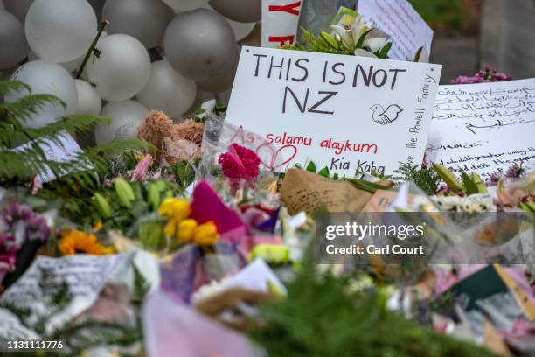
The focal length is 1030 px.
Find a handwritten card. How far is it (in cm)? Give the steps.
Location: (334, 108)
Endpoints: (231, 94), (430, 119)
Size in pixels = sqrt((430 - 231)^2 + (119 - 94)^2) = 201 px
Physical size ≈ 61.7 cm
Distance = focal length * physical size / size in pixels = 1030 * 61.7 / 201 = 316.2 cm
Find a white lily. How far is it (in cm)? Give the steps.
Location: (357, 32)
Endpoints: (330, 27), (385, 43)
Size in pixels = sqrt((385 - 330)^2 + (43 - 27)^2) = 57 px
Physical size ≈ 18.5 cm
Distance = focal length * physical size / size in pixels = 1030 * 18.5 / 57 = 334.3 cm
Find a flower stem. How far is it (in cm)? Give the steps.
Location: (92, 48)
Endpoints: (76, 78), (106, 19)
Size in pixels = sqrt((106 - 76)^2 + (78 - 19)^2) = 66 px
Physical size ≈ 22.3 cm
Distance = focal length * physical size / size in pixels = 1030 * 22.3 / 66 = 348.0 cm
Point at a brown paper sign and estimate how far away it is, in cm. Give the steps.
Location: (320, 193)
Endpoints: (281, 187), (367, 200)
Size in pixels = sqrt((367 - 281)^2 + (200 - 187)^2) = 87 px
Physical size ≈ 23.3 cm
Distance = focal length * physical size / size in pixels = 1030 * 23.3 / 87 = 275.9 cm
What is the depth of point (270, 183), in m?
2.873
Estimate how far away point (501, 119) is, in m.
3.336
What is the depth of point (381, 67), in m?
3.167
